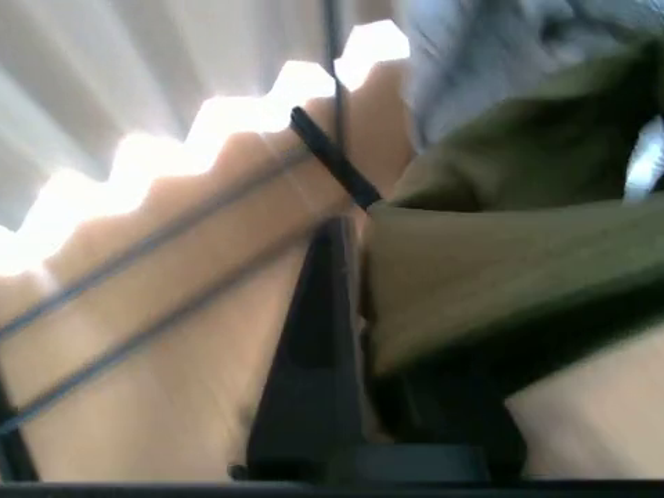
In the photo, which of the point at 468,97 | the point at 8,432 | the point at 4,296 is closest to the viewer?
the point at 468,97

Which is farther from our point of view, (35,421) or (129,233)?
(129,233)

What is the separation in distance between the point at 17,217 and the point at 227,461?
0.601m

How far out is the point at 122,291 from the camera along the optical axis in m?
0.824

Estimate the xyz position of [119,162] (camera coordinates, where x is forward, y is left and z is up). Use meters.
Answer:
(0.888, 0.426, 0.174)

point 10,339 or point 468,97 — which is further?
point 10,339

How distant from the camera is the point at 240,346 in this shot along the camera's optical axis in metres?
0.771

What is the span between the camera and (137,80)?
0.761 meters

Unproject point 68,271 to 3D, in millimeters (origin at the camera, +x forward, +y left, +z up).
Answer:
(848, 506, -43)

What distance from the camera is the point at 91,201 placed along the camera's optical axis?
2.954ft

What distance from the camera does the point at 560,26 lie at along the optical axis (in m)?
0.392

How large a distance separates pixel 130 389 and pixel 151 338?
0.295 feet

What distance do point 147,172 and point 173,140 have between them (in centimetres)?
9.1

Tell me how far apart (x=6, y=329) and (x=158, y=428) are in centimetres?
34.9

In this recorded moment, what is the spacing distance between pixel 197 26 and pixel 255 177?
28.8cm

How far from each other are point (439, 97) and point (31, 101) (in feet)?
2.071

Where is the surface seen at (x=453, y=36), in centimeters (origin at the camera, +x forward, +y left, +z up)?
(38.1, -10.2, 18.0)

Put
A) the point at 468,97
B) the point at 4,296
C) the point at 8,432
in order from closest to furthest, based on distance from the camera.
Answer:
the point at 468,97
the point at 8,432
the point at 4,296

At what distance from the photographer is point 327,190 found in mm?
887

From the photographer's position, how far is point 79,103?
755mm

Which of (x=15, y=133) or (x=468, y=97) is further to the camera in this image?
(x=15, y=133)

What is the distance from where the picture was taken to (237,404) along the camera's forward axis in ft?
2.410

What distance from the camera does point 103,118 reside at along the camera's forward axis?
2.645 feet
